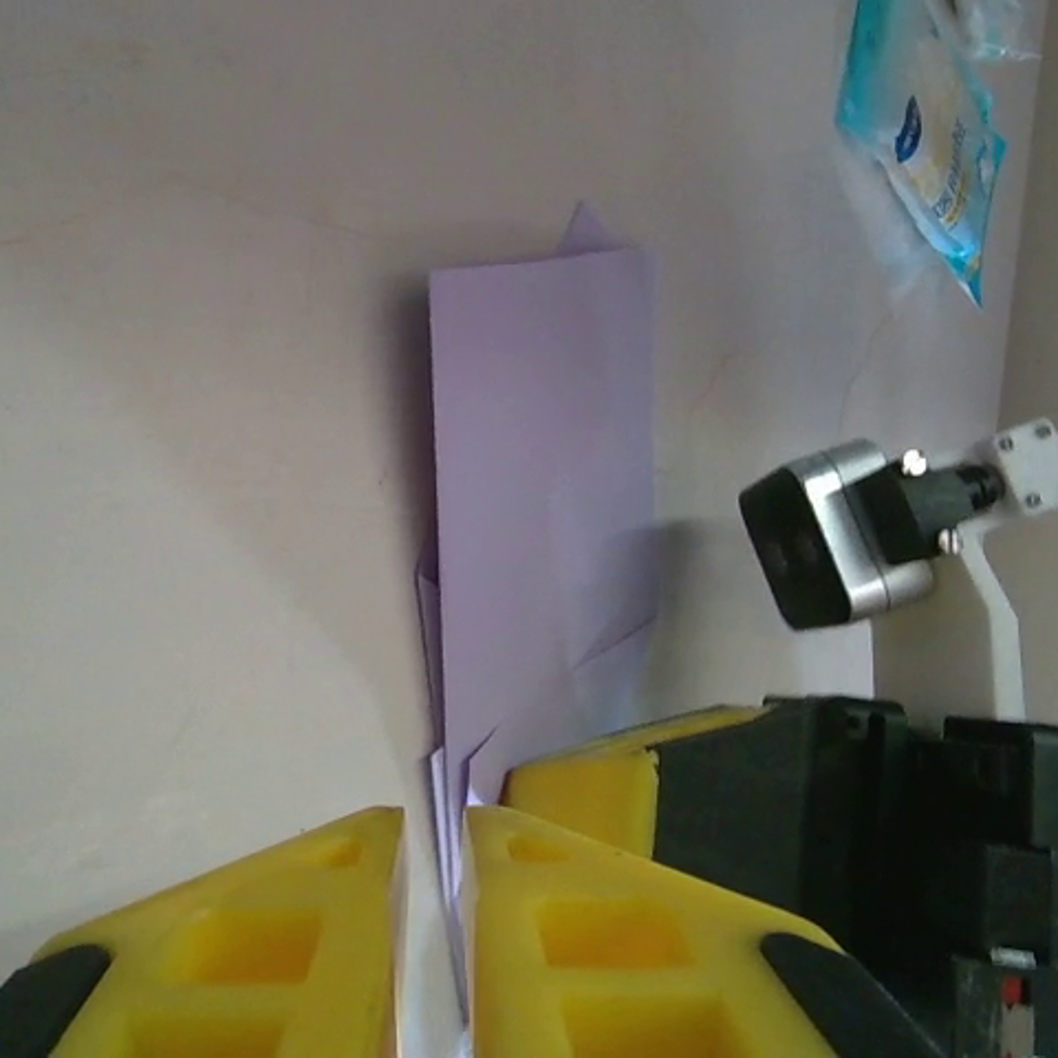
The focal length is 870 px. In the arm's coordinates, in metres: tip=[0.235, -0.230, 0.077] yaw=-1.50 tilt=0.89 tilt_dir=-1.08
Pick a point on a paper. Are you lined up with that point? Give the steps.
Paper: at (538, 585)
Going straight down, the gripper lands at: (138, 722)
Offset right in the image: about 0.104 m
Offset up in the image: about 0.007 m
Image right, in the arm's axes = (cos(yaw), sin(yaw)) = (cos(-1.50), sin(-1.50)) = (0.071, -0.997)
Image up, in the arm's axes = (-sin(yaw), cos(yaw)) = (0.997, 0.071)
Move = offset right * image right + offset up * image up = 0.104 * (0.071, -0.997) + 0.007 * (0.997, 0.071) = (0.014, -0.103) m
New position = tip + move = (0.235, -0.230) + (0.014, -0.103) = (0.249, -0.333) m
Distance to move = sqrt(0.014^2 + (-0.103)^2) = 0.104 m
Lined up (within 0.02 m)? 0.104 >= 0.02, so no
